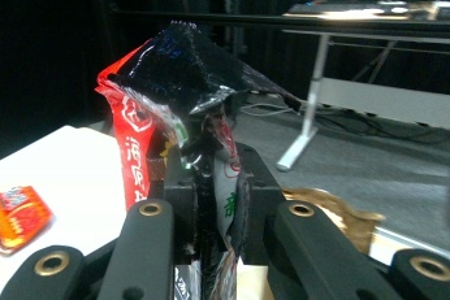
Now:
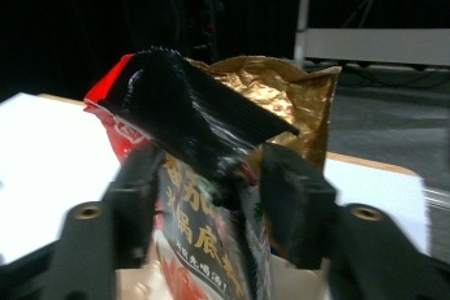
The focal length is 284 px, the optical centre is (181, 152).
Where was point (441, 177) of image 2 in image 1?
[440, 234]
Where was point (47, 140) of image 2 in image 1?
[99, 182]
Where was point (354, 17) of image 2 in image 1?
[366, 71]
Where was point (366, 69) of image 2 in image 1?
[372, 118]
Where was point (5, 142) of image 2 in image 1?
[60, 178]
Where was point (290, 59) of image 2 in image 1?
[301, 99]
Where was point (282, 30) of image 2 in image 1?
[297, 72]
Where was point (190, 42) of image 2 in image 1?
hidden
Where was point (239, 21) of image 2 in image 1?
[257, 59]
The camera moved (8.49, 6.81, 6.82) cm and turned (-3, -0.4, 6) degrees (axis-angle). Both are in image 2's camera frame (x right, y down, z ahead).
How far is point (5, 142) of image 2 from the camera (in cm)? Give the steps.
Same point in image 1: (60, 178)
Lens distortion: small
With the camera's turn undone = (60, 178) rotated by (3, 0.4, -6) degrees = (65, 175)
Shift in x = 65 - 5 = 60 px
Pixels from centre = 65 - 181 = -116 px
Depth = (focal length * move right - pixels from centre * move ahead) / shift = (284 * 8.49 - (-116) * 6.82) / 60 = (2411.16 - (-791.12)) / 60 = 3202.28 / 60 = 53.4 cm
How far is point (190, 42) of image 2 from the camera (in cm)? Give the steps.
Same point in image 1: hidden, so can't triangulate
Depth by eye: about 161.0 cm
